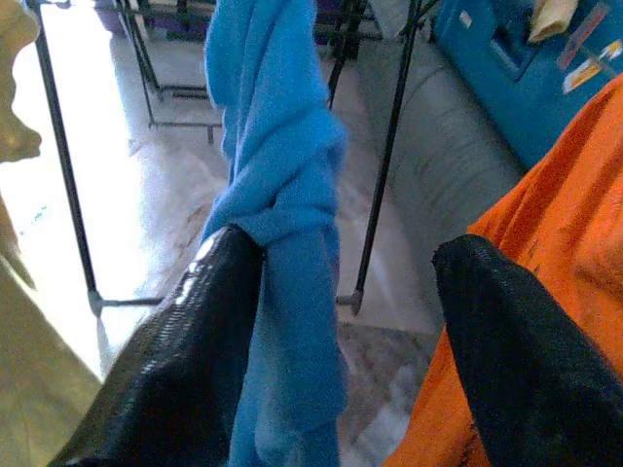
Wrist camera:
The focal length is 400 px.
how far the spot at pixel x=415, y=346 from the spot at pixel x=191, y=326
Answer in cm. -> 86.1 centimeters
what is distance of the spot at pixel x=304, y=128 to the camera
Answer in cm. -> 9.8 centimeters
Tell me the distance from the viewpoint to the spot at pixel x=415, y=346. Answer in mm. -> 853 millimeters
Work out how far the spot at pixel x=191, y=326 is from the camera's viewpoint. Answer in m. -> 0.062 meters
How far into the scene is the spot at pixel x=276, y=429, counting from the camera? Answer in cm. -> 9.8 centimeters
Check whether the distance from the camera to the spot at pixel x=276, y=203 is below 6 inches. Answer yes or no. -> Yes
